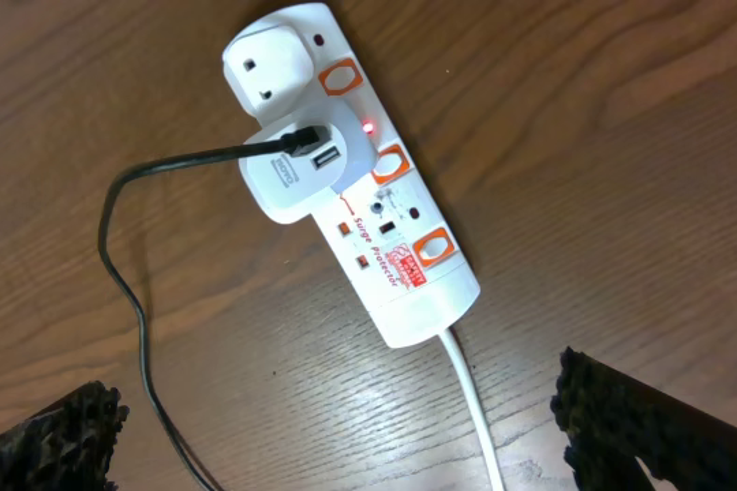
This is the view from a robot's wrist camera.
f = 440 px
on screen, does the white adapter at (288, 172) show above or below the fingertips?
The white adapter at (288, 172) appears above the fingertips in the picture.
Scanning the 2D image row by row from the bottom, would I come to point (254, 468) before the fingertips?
Yes.
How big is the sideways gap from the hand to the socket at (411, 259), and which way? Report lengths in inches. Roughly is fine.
The lateral move that lines the hand up with the socket at (411, 259) is 2 in to the right.
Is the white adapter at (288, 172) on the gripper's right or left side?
Relative to the end effector, the white adapter at (288, 172) falls on the left.
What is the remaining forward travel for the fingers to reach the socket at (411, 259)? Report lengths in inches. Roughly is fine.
The forward distance from the fingertips along the gripper's pointing direction to the socket at (411, 259) is 6 in.
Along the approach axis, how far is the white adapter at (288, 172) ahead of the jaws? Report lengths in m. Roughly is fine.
Ignoring sideways offset, the white adapter at (288, 172) is ahead of the fingertips along the gripper's pointing direction by 0.15 m.
